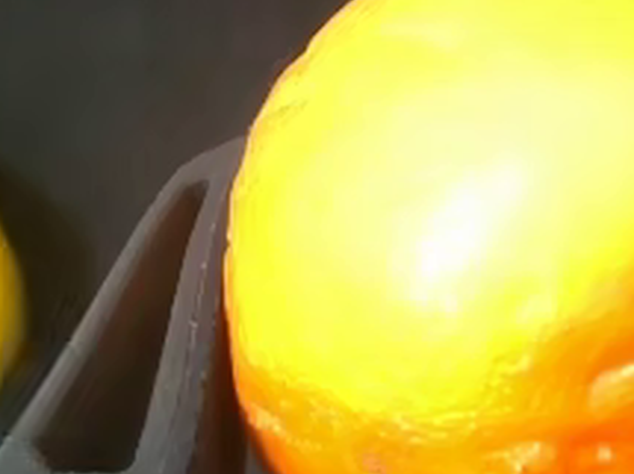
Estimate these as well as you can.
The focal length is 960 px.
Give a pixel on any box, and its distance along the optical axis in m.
I don't see the box anywhere in the frame.
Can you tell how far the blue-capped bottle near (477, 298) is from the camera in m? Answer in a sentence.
I don't see the blue-capped bottle anywhere in the frame.
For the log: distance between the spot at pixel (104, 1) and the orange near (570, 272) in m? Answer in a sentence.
The orange near (570, 272) lies at a distance from the spot at pixel (104, 1) of about 0.188 meters.
